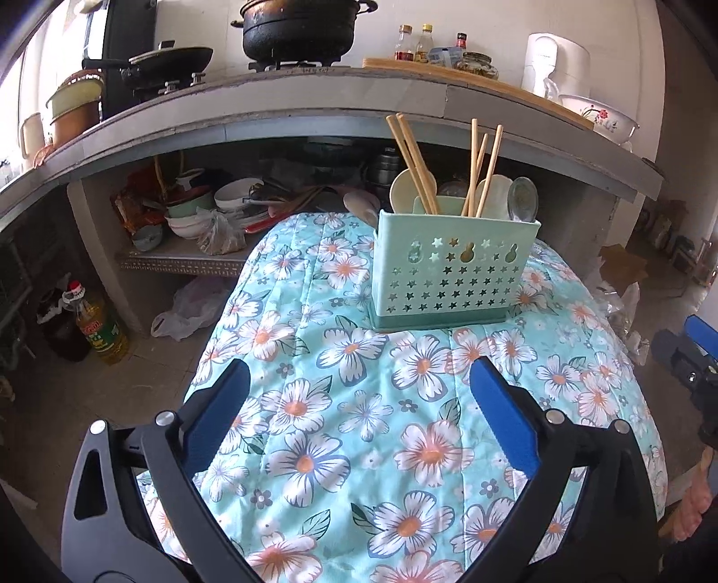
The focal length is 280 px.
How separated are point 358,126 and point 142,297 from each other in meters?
0.957

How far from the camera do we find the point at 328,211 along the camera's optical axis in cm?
63.3

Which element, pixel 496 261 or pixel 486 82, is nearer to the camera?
pixel 496 261

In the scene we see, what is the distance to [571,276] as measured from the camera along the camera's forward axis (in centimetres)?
41.1

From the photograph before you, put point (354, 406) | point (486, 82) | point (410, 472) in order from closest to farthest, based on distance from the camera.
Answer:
1. point (410, 472)
2. point (354, 406)
3. point (486, 82)

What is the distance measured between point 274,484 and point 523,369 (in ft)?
0.917

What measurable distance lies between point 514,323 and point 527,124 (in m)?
0.318

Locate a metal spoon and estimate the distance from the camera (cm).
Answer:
(524,197), 26.6 cm

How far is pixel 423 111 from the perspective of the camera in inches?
13.50

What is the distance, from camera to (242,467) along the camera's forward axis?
173 millimetres

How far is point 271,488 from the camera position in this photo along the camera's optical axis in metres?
0.169

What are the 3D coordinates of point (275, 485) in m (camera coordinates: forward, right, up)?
(0.172, -0.069, -0.162)

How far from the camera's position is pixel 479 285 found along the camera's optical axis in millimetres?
297

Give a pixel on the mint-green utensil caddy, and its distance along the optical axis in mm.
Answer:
(453, 274), 283 mm

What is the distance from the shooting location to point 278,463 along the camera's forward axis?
7.23 inches

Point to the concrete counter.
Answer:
(314, 121)

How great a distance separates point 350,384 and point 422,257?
0.470 feet

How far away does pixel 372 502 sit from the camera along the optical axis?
0.544ft

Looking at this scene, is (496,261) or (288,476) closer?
(288,476)

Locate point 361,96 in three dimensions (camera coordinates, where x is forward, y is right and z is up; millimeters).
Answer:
(334, 0, 275)

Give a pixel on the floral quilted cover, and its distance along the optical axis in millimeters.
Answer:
(359, 404), 240 millimeters
